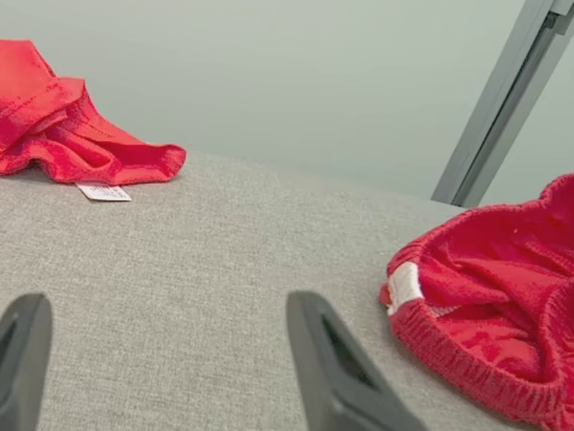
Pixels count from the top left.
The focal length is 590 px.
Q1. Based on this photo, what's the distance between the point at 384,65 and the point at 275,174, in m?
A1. 0.317m.

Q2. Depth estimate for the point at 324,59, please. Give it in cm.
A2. 70.8cm.

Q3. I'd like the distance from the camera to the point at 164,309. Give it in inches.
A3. 10.3in.

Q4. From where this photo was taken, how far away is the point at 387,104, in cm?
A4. 73.8cm.

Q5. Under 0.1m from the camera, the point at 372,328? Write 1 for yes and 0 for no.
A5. 0

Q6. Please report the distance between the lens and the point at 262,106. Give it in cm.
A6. 72.8cm.

